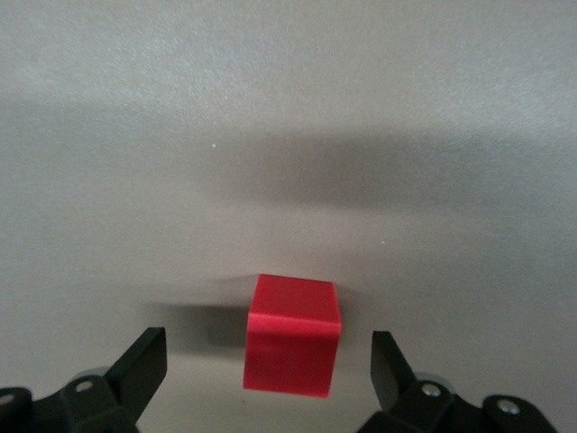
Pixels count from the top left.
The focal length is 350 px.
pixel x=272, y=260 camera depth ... 6 in
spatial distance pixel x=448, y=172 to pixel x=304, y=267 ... 3 in
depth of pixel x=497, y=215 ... 6 in
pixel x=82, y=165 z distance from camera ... 6 in
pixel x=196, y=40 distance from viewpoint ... 5 in
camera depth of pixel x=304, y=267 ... 6 in
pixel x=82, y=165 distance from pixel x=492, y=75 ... 7 in
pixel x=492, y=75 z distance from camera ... 5 in
